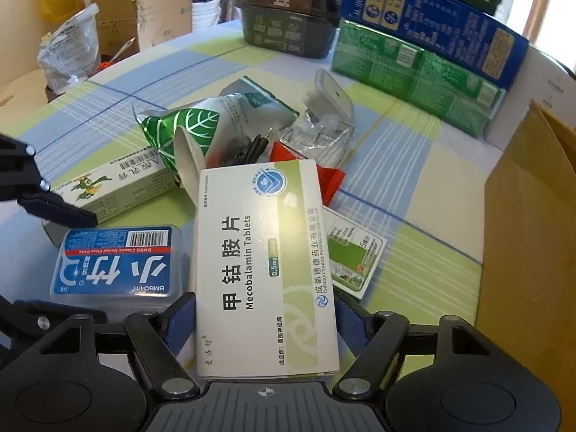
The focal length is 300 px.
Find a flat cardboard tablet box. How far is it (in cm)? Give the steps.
Position in the image: (262, 265)
Opposite edges: (191, 275), (330, 266)
Apparent span = √((330 − 191)² + (275 − 266)²) = 139 px
Real span ≈ 7.1 cm
Depth = focal length × real span / apparent span = 300 × 7.1 / 139 = 15.3 cm
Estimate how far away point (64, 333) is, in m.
0.070
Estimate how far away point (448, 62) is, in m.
0.319
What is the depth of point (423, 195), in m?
0.269
